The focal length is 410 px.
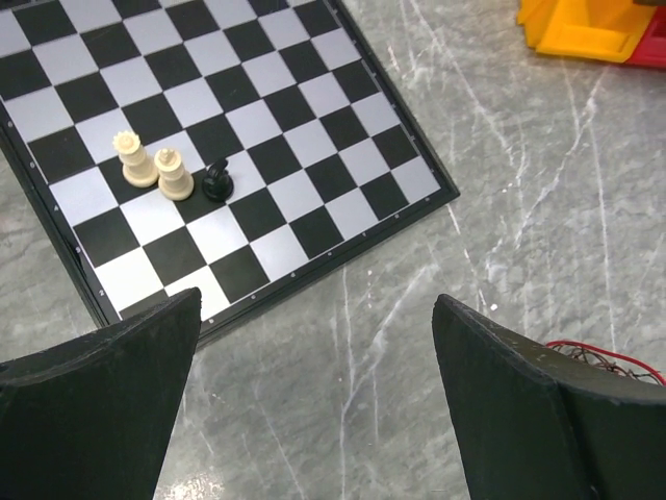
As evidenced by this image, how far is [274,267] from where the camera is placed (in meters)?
0.325

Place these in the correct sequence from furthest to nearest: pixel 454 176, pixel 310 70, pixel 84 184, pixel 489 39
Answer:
pixel 489 39
pixel 454 176
pixel 310 70
pixel 84 184

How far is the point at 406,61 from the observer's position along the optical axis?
16.58 inches

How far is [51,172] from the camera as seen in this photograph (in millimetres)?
298

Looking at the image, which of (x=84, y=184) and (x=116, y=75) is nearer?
(x=84, y=184)

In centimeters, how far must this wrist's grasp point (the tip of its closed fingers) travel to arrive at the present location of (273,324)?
19.6

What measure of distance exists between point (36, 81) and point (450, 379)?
362 millimetres

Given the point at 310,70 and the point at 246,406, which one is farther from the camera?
the point at 310,70

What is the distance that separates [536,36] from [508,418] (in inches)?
19.06

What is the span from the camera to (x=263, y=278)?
0.321 meters

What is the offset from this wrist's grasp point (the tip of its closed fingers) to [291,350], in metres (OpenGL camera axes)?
(-0.027, -0.063, -0.186)

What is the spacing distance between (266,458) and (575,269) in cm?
35.3

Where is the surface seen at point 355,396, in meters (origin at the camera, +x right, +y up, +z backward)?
(0.020, -0.120, -0.340)

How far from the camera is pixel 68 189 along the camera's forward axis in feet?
0.980

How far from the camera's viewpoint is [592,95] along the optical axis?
0.477m

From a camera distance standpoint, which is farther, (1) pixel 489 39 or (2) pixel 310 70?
(1) pixel 489 39

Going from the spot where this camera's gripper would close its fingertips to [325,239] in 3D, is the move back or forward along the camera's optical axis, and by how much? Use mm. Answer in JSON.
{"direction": "forward", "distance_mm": 190}

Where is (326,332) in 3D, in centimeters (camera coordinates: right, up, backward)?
(-0.5, -6.8, -34.5)

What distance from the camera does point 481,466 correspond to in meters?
0.099

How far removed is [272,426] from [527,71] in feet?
1.504

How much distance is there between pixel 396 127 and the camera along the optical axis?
14.88 inches

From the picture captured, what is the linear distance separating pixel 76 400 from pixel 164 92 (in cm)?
31.1

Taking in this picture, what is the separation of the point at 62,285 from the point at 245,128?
0.187m

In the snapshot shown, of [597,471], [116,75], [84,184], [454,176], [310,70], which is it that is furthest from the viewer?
[454,176]

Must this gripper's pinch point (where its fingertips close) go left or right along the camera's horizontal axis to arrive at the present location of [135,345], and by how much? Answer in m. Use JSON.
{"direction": "left", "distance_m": 0.043}

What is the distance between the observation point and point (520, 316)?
1.292 feet

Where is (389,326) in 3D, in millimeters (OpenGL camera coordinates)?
(51, -65, -360)
